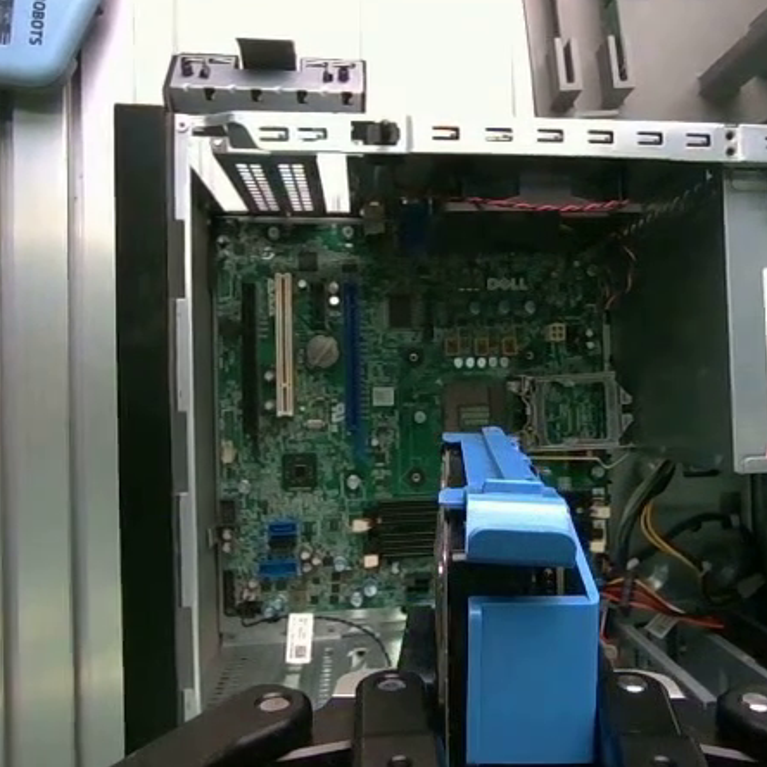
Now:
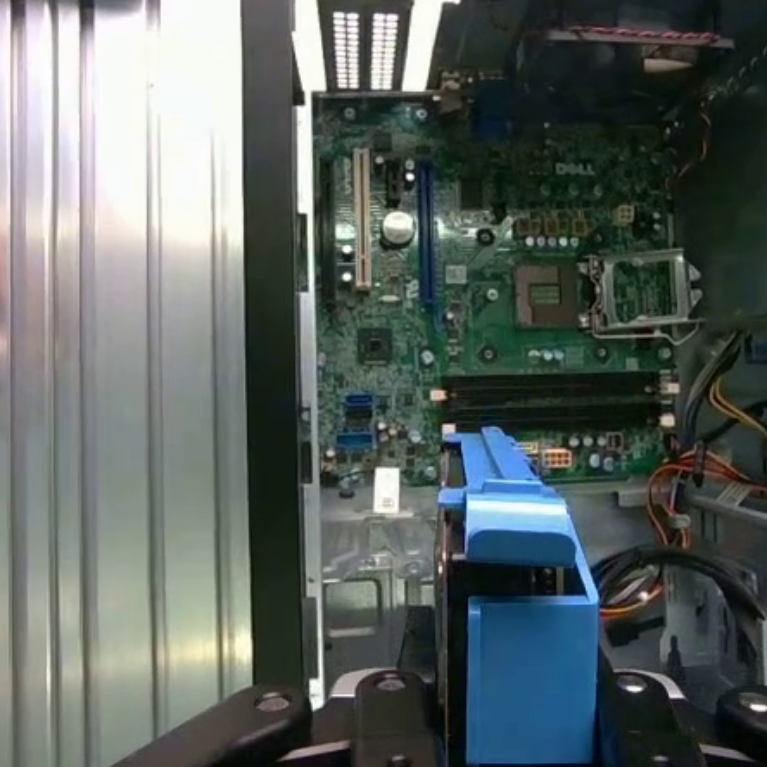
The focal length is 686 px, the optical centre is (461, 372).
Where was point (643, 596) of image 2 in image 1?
hidden
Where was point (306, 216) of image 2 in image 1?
[186, 414]
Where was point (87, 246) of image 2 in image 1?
[7, 369]
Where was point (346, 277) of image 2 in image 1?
[269, 403]
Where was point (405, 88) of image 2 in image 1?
[329, 210]
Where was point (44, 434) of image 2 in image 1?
out of view
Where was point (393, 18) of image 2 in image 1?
[298, 166]
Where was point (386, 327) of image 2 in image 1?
[310, 452]
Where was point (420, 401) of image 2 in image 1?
[346, 527]
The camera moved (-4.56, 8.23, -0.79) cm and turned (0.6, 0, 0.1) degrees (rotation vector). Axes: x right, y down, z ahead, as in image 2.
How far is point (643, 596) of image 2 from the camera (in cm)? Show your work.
Same point in image 1: hidden, so can't triangulate
Depth by eye ≈ 40.0 cm
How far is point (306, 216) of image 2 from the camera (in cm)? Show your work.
Same point in image 1: (186, 414)
Lens distortion: small
Corrected for the turn = (186, 414) rotated by (-0.6, 0, -0.1) degrees = (186, 422)
Parallax in y = 422 - 216 = 206 px
Pixels from centre = 422 - 372 = 50 px
Depth = (focal length · move down - pixels from centre · move ahead) / parallax = (686 · 8.23 - 50 · (-0.79)) / 206 = (5645.78 - (-39.5)) / 206 = 5685.28 / 206 = 27.6 cm
